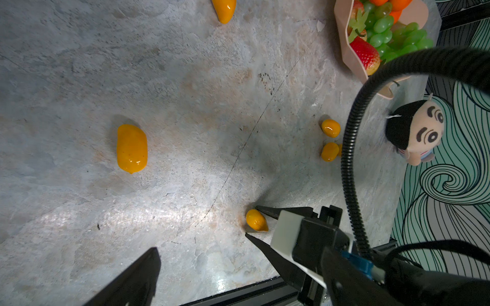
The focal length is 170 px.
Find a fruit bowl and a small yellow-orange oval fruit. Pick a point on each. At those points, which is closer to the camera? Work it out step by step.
Fruit bowl: at (416, 12), depth ~ 31.2 cm
Small yellow-orange oval fruit: at (131, 150), depth ~ 14.6 cm
Comparison: 14.6 < 31.2
Answer: small yellow-orange oval fruit
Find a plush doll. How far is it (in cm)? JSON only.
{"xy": [414, 131], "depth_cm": 38.7}
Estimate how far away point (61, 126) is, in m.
0.137
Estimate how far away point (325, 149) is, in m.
0.305
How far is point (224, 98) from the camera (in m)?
0.205
